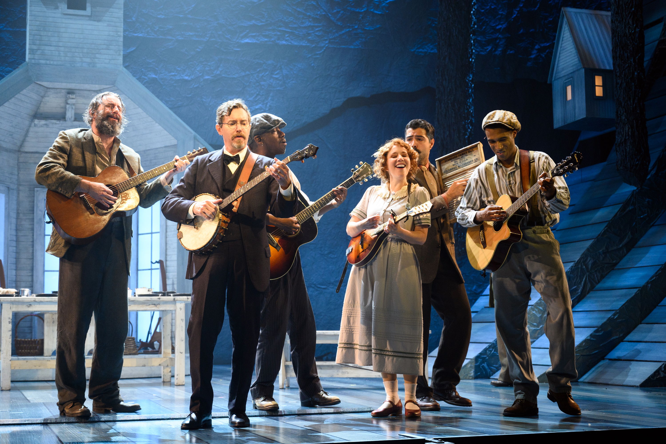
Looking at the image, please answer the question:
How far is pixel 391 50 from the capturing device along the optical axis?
958 centimetres

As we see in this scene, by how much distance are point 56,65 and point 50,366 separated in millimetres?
4887

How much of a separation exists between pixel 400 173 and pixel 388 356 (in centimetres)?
101

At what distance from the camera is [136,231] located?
9.88m

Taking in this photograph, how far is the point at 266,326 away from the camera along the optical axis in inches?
147

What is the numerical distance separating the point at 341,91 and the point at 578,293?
4793 millimetres

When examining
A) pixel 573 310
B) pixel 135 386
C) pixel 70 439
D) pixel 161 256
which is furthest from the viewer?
pixel 161 256

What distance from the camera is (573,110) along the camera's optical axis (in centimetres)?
941

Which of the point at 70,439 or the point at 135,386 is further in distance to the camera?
the point at 135,386

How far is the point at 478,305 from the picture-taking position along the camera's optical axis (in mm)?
7793

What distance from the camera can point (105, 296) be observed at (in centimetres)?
352

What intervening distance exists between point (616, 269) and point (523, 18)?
17.6ft

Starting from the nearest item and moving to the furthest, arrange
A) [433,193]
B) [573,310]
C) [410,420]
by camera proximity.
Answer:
[410,420] → [433,193] → [573,310]

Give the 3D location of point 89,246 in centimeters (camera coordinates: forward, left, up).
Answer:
(344, 141, -14)

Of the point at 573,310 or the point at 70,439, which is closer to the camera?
the point at 70,439

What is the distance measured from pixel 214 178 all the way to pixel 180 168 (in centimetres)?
47

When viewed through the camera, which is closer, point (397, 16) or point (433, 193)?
point (433, 193)

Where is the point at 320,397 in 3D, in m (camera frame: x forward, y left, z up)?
(3.79, 0.08, -1.12)

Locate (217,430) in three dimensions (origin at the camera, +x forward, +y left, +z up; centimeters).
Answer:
(287, 56, -100)

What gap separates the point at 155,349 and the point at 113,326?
5377 millimetres

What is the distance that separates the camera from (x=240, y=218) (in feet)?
9.86

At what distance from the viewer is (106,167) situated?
3.62m

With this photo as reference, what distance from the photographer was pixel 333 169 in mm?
9273
